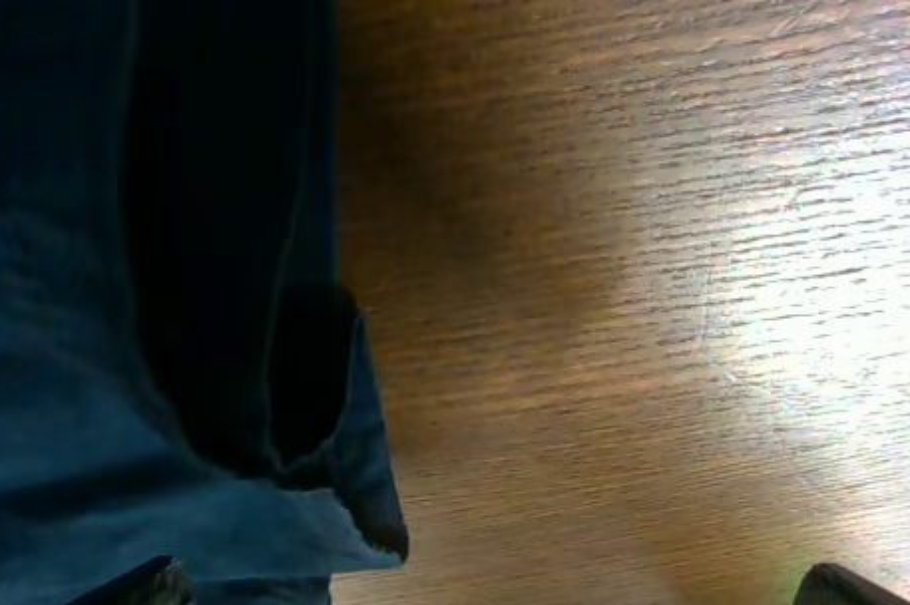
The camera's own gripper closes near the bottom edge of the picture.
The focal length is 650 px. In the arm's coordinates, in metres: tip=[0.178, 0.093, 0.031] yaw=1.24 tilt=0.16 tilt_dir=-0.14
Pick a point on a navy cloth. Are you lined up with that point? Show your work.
Navy cloth: pixel (122, 401)
Spot straight below the gripper: (488, 409)
Gap right in the image ≈ -0.071 m
Gap up in the image ≈ 0.005 m
Image right, in the arm's axes = (cos(yaw), sin(yaw)) = (cos(1.24), sin(1.24)) = (0.325, 0.946)
Image up, in the arm's axes = (-sin(yaw), cos(yaw)) = (-0.946, 0.325)
Move = gap right × image right + gap up × image up = -0.071 × (0.325, 0.946) + 0.005 × (-0.946, 0.325) = (-0.028, -0.066) m
New position = tip + move = (0.178, 0.093) + (-0.028, -0.066) = (0.150, 0.027) m
Length of the move = √((-0.028)² + (-0.066)²) = 0.072 m
Lined up (within 0.02 m)? 0.072 ≥ 0.02, so no
